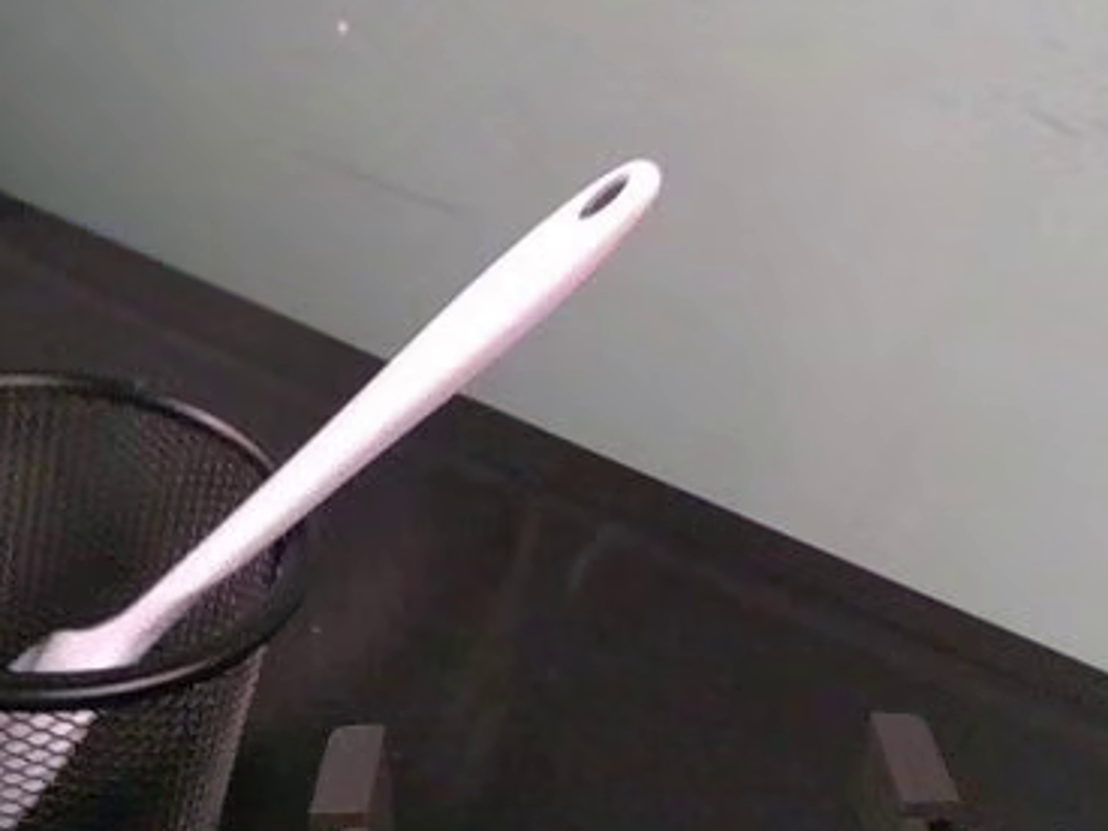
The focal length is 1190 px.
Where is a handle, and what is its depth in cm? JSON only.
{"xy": [525, 287], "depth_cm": 19.9}
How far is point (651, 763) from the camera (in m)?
0.34
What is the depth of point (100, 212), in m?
0.86
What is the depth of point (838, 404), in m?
0.76
